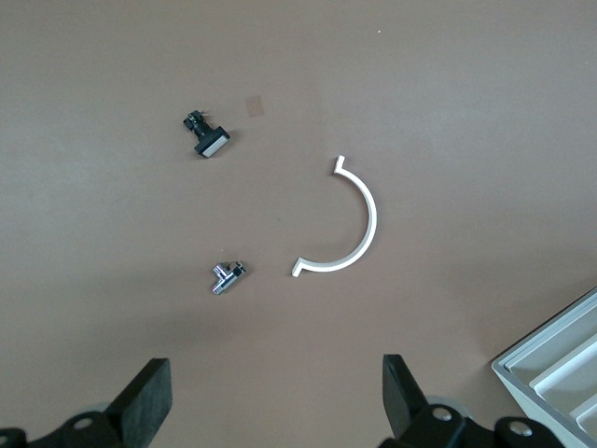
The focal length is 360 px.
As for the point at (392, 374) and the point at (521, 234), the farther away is the point at (521, 234).
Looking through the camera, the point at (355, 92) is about 54 cm away.
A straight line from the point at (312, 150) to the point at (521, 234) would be 36 cm long.
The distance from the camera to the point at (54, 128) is 53 cm.
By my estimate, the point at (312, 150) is 55 cm from the camera.
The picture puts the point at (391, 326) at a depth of 59 cm.
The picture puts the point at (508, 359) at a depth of 58 cm.
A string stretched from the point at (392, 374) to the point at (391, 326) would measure 48 cm.
